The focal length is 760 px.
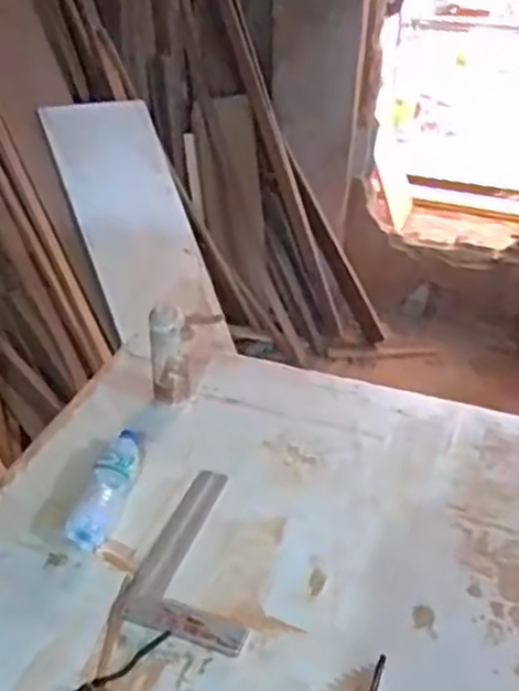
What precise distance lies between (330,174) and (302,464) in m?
1.779

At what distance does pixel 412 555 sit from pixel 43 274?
64.19 inches

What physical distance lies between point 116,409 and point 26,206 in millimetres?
1268

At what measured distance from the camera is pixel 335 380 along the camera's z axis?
144.4cm

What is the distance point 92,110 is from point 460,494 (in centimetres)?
173.3

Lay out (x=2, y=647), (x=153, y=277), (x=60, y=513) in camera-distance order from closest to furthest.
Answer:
1. (x=2, y=647)
2. (x=60, y=513)
3. (x=153, y=277)

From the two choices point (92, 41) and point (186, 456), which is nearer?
point (186, 456)

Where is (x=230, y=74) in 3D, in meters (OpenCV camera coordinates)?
(-0.102, -0.924, 2.669)

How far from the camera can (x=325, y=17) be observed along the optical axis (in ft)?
8.460

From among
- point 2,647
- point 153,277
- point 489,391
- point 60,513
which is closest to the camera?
point 2,647

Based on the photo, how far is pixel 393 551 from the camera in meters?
1.079

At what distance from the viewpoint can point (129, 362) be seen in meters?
1.455

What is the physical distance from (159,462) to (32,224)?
1395 mm

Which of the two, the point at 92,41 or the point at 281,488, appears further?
the point at 92,41

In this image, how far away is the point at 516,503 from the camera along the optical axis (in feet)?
3.817

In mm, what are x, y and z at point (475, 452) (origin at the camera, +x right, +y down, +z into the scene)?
(355, 178, 1258)

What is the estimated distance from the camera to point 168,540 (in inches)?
42.50

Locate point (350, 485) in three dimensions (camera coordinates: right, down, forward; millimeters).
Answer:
(144, 222, 1189)

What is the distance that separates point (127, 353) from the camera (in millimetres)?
1483

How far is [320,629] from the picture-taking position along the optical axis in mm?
967

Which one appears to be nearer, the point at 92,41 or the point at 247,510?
the point at 247,510

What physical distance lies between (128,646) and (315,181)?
2.132 meters

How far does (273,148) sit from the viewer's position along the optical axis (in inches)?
108.59
